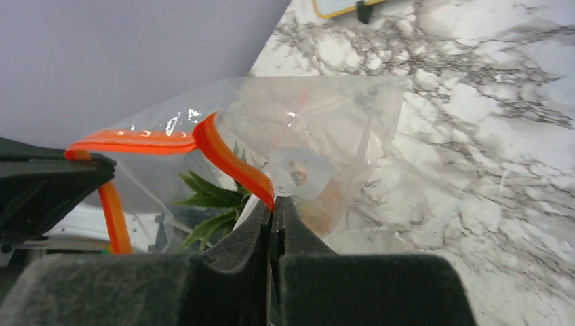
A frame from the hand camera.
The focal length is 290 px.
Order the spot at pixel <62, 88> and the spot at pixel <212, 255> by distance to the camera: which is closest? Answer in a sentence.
The spot at pixel <212, 255> is closer.

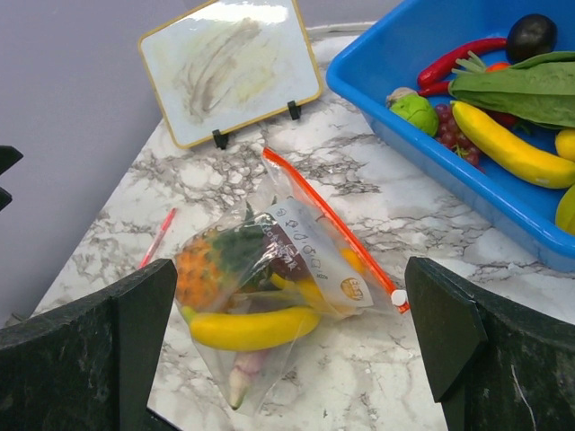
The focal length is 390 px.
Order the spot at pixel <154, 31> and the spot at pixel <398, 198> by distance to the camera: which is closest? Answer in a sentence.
The spot at pixel <398, 198> is closer.

